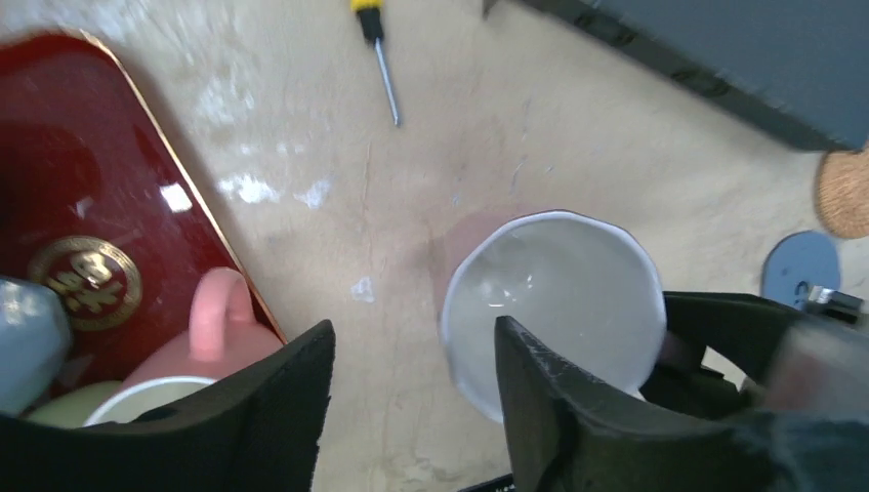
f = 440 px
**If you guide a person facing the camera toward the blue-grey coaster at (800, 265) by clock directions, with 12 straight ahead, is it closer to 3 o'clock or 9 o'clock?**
9 o'clock

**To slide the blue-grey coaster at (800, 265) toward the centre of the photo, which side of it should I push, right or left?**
right

